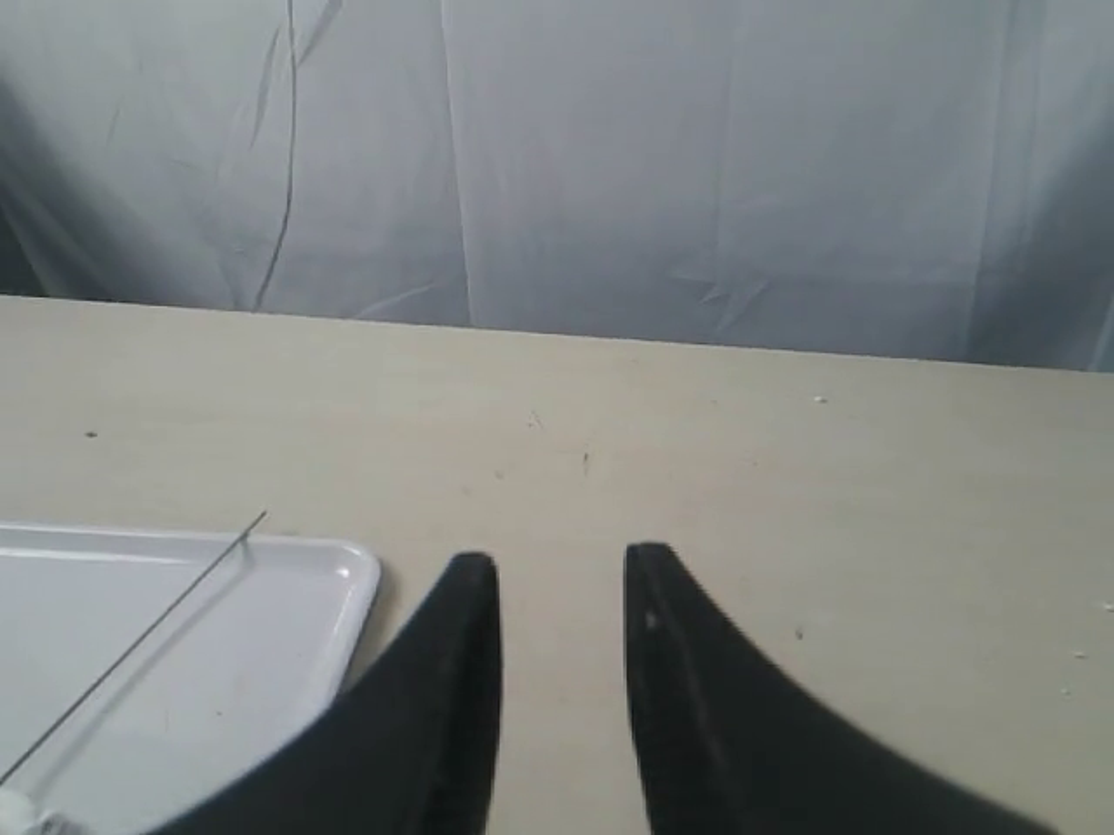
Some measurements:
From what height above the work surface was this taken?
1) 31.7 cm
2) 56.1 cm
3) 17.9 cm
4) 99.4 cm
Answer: 1
